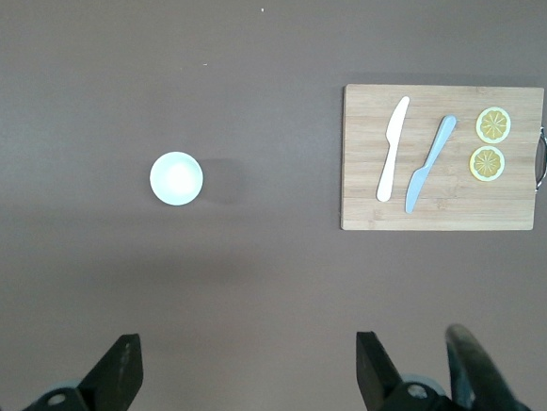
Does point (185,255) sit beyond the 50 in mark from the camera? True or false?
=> false
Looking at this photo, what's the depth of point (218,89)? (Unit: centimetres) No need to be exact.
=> It's 59 cm away.
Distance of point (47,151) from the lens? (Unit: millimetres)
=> That's 594 mm.
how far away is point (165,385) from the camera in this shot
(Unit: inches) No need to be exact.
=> It's 25 in away.
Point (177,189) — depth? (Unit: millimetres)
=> I'd say 549 mm.
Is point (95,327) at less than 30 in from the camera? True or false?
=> true
